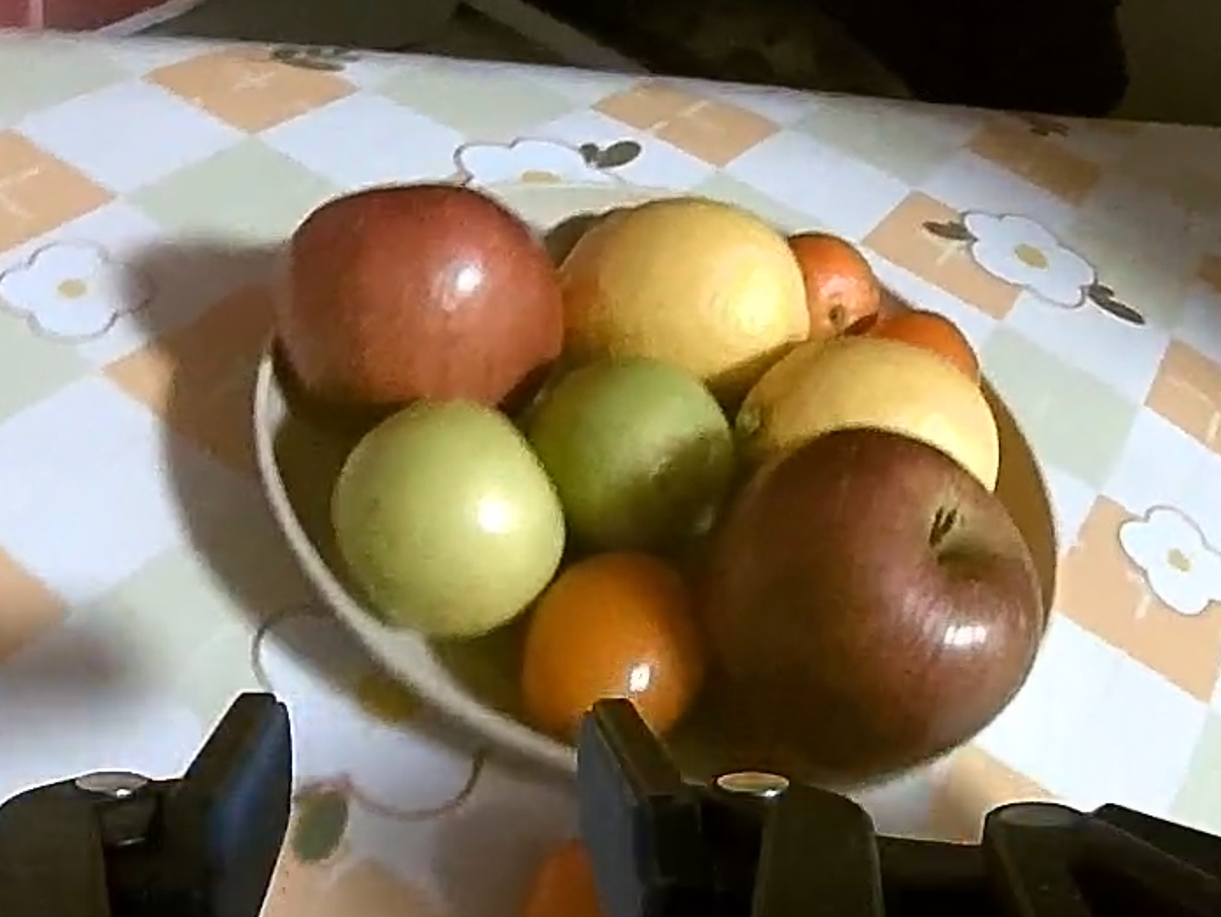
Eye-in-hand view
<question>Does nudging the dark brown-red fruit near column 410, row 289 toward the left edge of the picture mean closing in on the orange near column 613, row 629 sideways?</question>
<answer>no</answer>
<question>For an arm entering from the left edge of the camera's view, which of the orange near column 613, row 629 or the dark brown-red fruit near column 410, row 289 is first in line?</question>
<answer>the dark brown-red fruit</answer>
